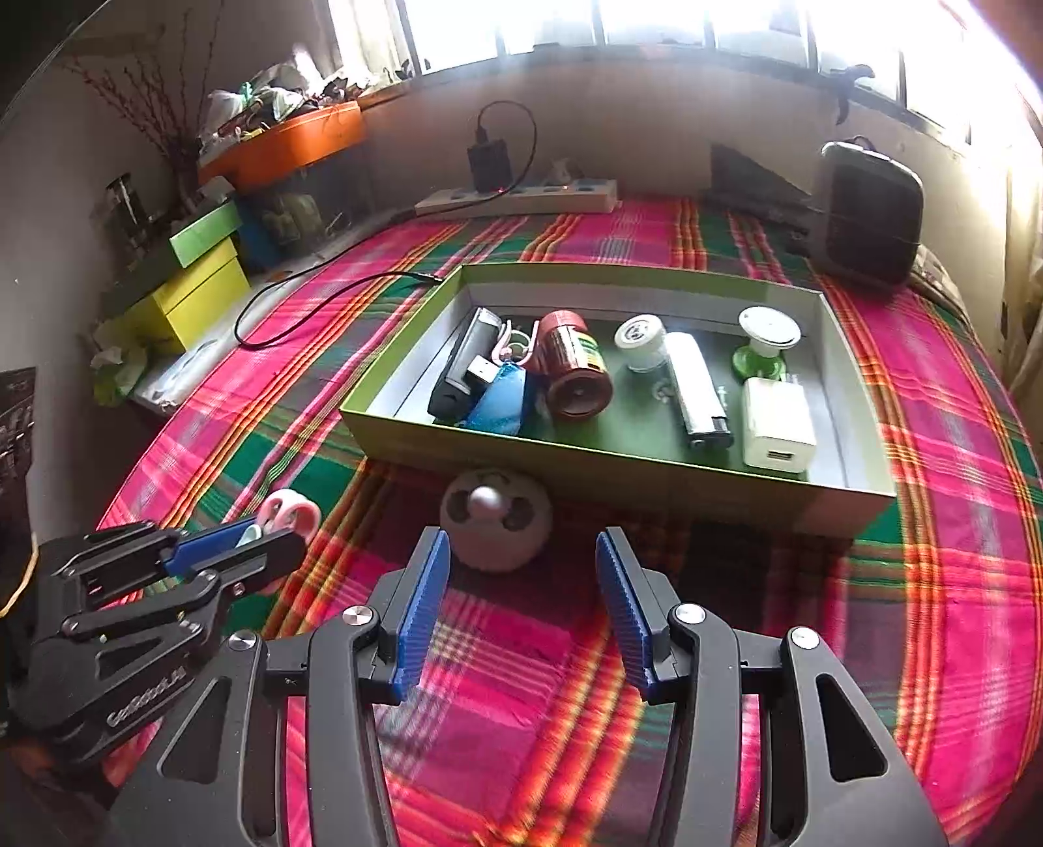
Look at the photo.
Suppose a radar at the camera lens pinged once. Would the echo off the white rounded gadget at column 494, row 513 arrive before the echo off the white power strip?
Yes.
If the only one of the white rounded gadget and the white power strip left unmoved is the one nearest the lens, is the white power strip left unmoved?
No.
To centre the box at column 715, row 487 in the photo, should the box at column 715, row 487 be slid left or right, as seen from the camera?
Left.
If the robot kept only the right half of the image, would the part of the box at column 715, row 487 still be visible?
Yes.
